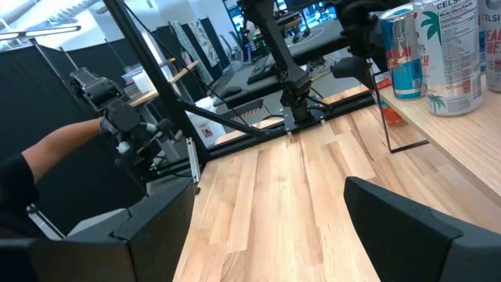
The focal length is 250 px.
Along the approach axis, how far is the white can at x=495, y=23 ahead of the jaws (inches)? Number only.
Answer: 8.9
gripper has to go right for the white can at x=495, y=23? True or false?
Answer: True
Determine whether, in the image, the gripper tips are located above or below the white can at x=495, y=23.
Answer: Below
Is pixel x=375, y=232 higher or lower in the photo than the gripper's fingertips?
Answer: Lower
